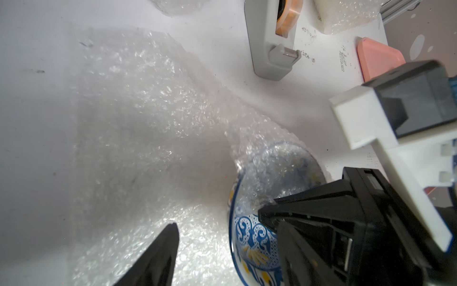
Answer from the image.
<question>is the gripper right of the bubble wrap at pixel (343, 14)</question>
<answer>no</answer>
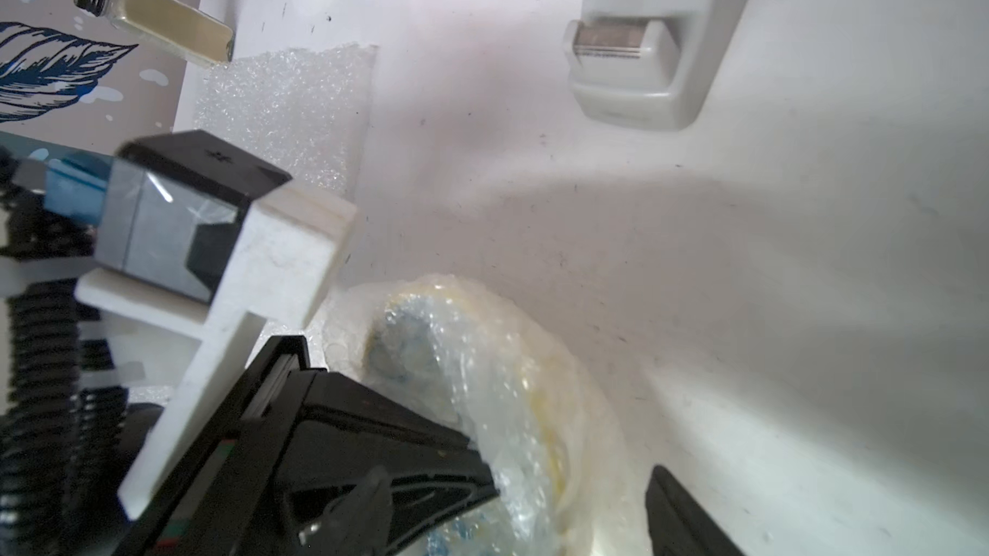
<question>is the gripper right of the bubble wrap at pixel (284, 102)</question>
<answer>yes</answer>
